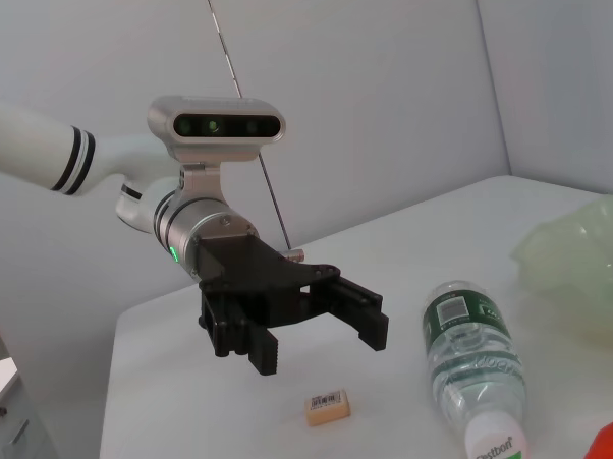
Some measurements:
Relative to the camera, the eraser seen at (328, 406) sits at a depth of 45.1 cm.
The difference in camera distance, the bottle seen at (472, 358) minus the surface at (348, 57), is -47.9 cm.
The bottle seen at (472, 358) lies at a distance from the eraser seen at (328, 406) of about 12.2 cm.
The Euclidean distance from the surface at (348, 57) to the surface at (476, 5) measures 19.8 cm.
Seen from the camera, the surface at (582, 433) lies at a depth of 37.0 cm.
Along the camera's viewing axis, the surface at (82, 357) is 85.2 cm out.
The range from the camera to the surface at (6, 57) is 75.5 cm.
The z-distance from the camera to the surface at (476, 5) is 87.7 cm.
